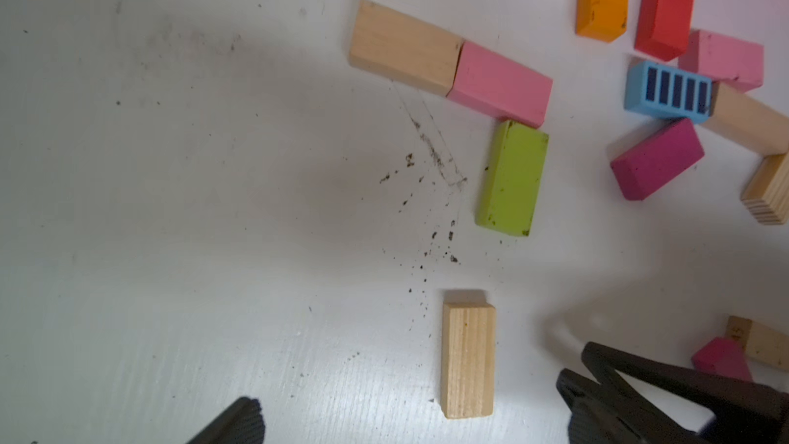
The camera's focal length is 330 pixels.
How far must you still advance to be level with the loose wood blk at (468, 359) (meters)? 0.075
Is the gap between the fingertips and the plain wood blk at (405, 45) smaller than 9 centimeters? no
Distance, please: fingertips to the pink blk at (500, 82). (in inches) 6.7
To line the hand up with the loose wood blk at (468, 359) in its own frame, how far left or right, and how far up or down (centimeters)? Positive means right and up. +2.9, -6.0
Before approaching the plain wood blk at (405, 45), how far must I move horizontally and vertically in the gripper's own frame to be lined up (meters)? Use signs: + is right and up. -0.007, +0.091
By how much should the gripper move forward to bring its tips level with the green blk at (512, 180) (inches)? 4.8
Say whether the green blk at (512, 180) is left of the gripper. no
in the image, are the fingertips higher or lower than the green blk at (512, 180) lower
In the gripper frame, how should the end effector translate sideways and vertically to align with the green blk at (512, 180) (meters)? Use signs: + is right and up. +0.055, +0.025
